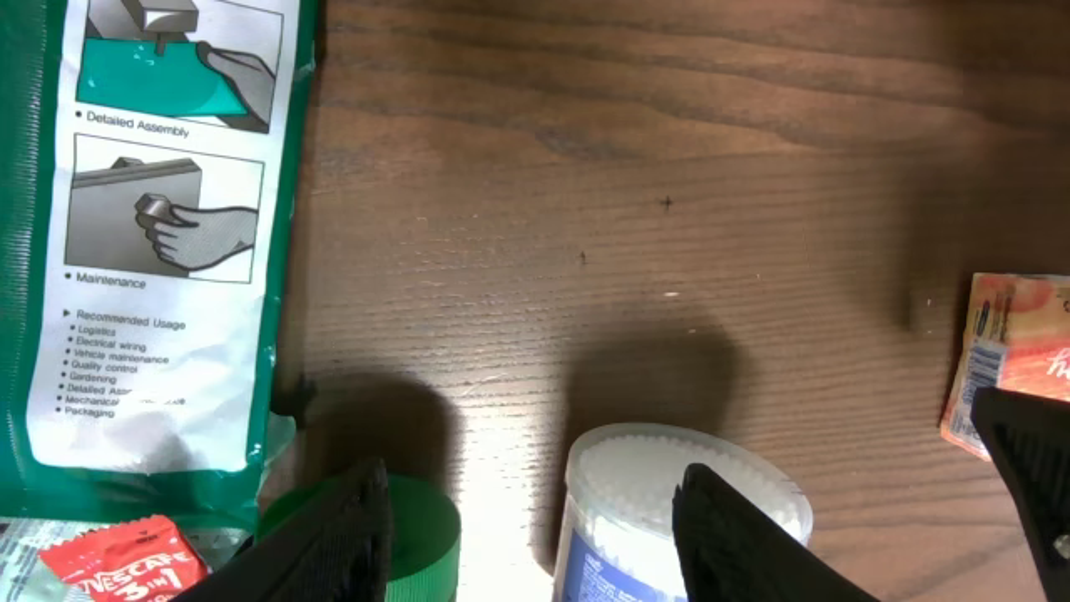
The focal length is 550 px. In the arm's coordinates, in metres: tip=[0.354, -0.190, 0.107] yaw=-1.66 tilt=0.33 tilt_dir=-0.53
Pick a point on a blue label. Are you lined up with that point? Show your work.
Blue label: at (585, 571)
Where the gripper would land: (493, 341)
Gap right in the picture ~ 0.024 m
Gap up in the picture ~ -0.060 m
Picture right, in the arm's axes = (cos(yaw), sin(yaw)) = (cos(-1.66), sin(-1.66)) = (-0.089, -0.996)
Picture up, in the arm's axes = (-sin(yaw), cos(yaw)) = (0.996, -0.089)
Move = gap right * picture right + gap up * picture up = 0.024 * (-0.089, -0.996) + (-0.060) * (0.996, -0.089) = (-0.062, -0.019) m
Target = tip + move = (0.354, -0.190) + (-0.062, -0.019) = (0.292, -0.209) m
Length of the move = sqrt((-0.062)**2 + (-0.019)**2) = 0.065 m
Lined up (within 0.02 m)? 0.065 >= 0.02, so no
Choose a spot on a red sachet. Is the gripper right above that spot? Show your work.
Red sachet: at (131, 561)
Where the gripper would land: (493, 341)
Gap right in the picture ~ -0.112 m
Gap up in the picture ~ -0.055 m
Picture right, in the arm's axes = (cos(yaw), sin(yaw)) = (cos(-1.66), sin(-1.66)) = (-0.089, -0.996)
Picture up, in the arm's axes = (-sin(yaw), cos(yaw)) = (0.996, -0.089)
Move = gap right * picture right + gap up * picture up = -0.112 * (-0.089, -0.996) + (-0.055) * (0.996, -0.089) = (-0.045, 0.116) m
Target = tip + move = (0.354, -0.190) + (-0.045, 0.116) = (0.309, -0.074) m
Length of the move = sqrt((-0.045)**2 + 0.116**2) = 0.124 m
Lined up (within 0.02 m)? 0.124 >= 0.02, so no
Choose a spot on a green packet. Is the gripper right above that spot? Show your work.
Green packet: at (154, 99)
Where the gripper would land: (493, 341)
Gap right in the picture ~ -0.102 m
Gap up in the picture ~ 0.081 m
Picture right, in the arm's axes = (cos(yaw), sin(yaw)) = (cos(-1.66), sin(-1.66)) = (-0.089, -0.996)
Picture up, in the arm's axes = (-sin(yaw), cos(yaw)) = (0.996, -0.089)
Move = gap right * picture right + gap up * picture up = -0.102 * (-0.089, -0.996) + 0.081 * (0.996, -0.089) = (0.090, 0.094) m
Target = tip + move = (0.354, -0.190) + (0.090, 0.094) = (0.444, -0.096) m
Length of the move = sqrt(0.090**2 + 0.094**2) = 0.130 m
Lined up (within 0.02 m)? 0.130 >= 0.02, so no
